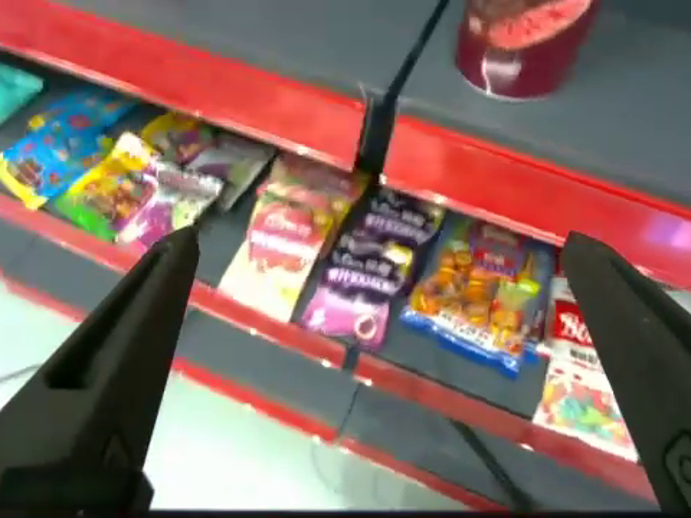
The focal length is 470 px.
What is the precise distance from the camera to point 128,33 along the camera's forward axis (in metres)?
0.292

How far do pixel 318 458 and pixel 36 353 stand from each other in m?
0.680

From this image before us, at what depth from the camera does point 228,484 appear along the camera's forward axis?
3.190 ft

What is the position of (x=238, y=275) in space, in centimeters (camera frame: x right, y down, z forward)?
(-14.5, 2.3, 63.7)

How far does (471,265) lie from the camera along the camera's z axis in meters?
0.631

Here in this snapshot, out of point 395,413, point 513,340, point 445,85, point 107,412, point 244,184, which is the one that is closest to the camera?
point 107,412

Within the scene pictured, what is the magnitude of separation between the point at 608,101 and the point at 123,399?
0.907 feet

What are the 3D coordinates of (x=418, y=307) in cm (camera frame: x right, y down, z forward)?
(9.2, 6.2, 60.4)

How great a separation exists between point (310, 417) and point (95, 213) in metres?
0.553

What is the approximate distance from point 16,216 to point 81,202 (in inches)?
4.15

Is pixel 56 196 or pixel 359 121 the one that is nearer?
pixel 359 121

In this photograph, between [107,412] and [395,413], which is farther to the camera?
[395,413]

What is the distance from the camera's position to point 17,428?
0.071 meters

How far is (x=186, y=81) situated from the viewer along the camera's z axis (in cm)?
29.5

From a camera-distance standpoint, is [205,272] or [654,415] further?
[205,272]

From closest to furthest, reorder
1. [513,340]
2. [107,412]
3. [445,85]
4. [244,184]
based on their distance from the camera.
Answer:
[107,412] < [445,85] < [513,340] < [244,184]

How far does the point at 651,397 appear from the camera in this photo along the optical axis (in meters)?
0.092

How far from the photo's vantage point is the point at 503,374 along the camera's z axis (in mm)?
588

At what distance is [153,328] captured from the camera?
0.099 metres

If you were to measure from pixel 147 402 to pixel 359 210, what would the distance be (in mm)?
608

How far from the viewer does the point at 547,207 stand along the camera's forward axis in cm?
24.7

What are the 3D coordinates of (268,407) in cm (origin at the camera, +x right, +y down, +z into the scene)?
(-15.9, 30.6, 96.3)

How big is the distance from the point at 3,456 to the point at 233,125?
0.262 meters
